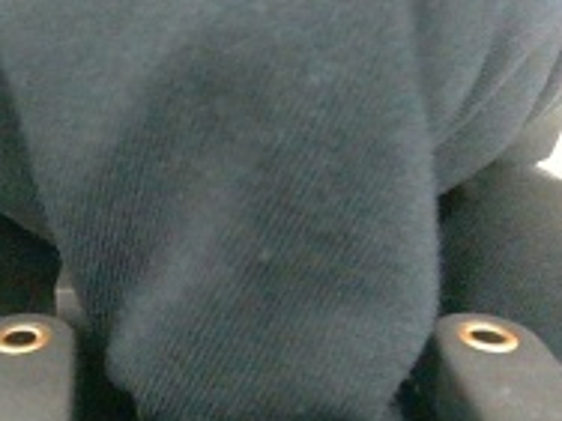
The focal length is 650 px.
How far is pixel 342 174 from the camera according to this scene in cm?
7.0

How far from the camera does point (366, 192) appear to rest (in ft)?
0.231

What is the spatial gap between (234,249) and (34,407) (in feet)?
0.089

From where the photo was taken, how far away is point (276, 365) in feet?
0.231

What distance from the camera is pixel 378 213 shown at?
0.233 ft

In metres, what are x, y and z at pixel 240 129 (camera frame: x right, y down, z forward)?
(-0.004, -0.008, 0.069)

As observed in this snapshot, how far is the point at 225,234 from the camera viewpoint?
0.070 meters

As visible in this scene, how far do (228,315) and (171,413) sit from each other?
1.3cm

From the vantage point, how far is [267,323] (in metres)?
0.070

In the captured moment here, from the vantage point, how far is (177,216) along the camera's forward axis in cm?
7.2

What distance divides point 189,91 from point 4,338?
3.9 cm

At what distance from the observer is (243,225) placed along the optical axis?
0.228 ft

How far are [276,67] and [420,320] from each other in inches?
1.25

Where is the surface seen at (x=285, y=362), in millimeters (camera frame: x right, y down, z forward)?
(0, 17, 71)

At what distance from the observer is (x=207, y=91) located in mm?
68

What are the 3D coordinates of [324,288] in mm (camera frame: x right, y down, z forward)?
(4, 8, 71)
